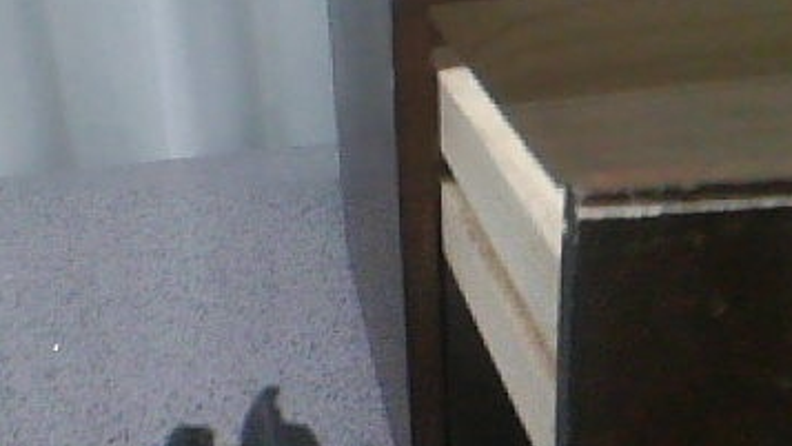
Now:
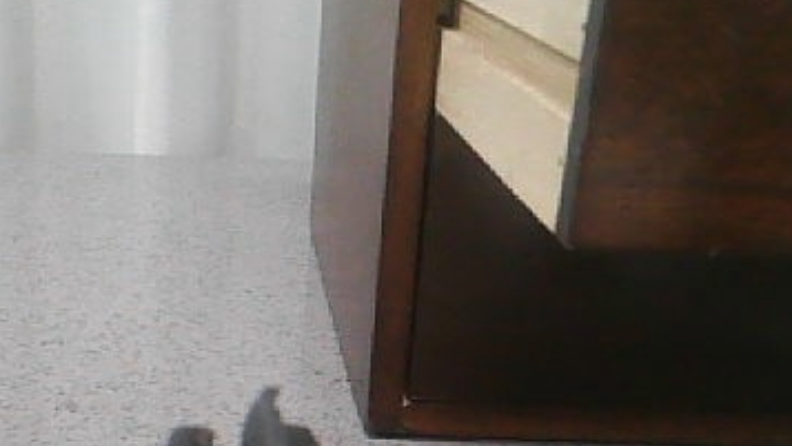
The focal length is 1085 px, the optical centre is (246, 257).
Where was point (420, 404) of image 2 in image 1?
out of view
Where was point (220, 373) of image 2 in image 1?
out of view
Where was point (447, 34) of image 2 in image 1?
[445, 188]
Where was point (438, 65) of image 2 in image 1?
[440, 213]
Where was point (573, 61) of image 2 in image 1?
[553, 356]
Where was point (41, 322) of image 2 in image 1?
[106, 411]
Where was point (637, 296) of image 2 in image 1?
hidden
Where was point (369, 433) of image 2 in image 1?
out of view
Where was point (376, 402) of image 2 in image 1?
out of view
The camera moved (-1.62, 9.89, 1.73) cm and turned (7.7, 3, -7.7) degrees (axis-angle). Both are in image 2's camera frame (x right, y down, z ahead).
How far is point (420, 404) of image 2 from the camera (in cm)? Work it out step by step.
In image 1: out of view, so can't triangulate
Estimated depth ≈ 37.3 cm
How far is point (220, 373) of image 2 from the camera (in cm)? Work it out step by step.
In image 1: out of view, so can't triangulate
Estimated depth ≈ 42.6 cm
